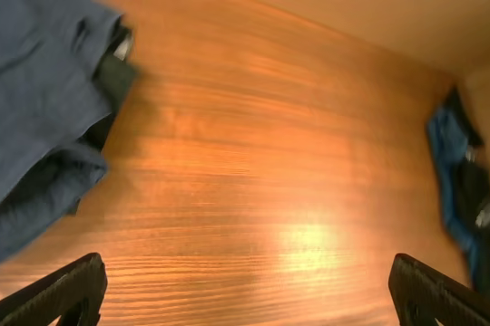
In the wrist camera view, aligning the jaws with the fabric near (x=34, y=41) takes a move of twenty-one centimetres to the left and five centimetres up.
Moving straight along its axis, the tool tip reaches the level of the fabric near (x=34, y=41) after twenty-four centimetres.
